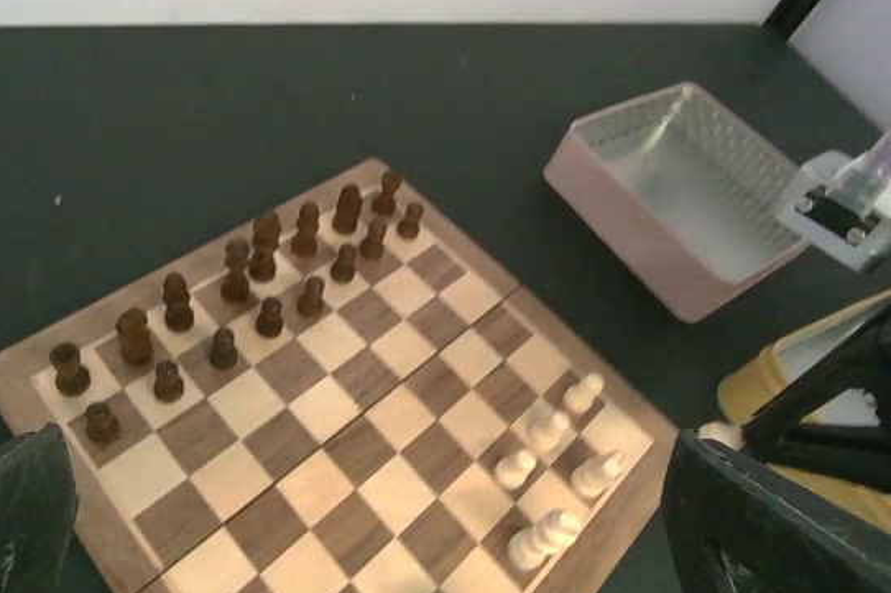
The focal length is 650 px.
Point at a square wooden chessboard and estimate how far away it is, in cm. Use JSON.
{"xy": [316, 495], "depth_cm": 32.0}
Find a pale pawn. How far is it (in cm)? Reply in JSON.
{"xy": [600, 470], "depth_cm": 32.7}
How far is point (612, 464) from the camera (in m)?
0.325
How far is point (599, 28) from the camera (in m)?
0.721
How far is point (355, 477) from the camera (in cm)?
32.9
